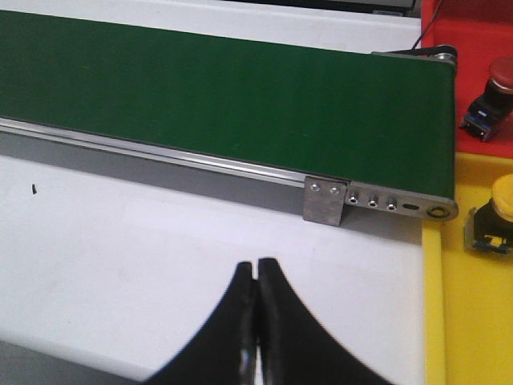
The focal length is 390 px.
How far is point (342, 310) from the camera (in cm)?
31.8
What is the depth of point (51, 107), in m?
0.370
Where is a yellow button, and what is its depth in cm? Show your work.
Location: (502, 186)
Edge pixels: (502, 176), (502, 217)
Span in pixels = 217 − 176 = 41 px
Actual span ≈ 2.9 cm
Depth = focal length × actual span / span in pixels = 390 × 2.9 / 41 = 27.6 cm
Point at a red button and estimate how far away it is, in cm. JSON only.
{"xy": [501, 67], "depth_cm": 34.4}
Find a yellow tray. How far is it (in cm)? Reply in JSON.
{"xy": [467, 285], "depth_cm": 32.0}
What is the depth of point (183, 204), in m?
0.384
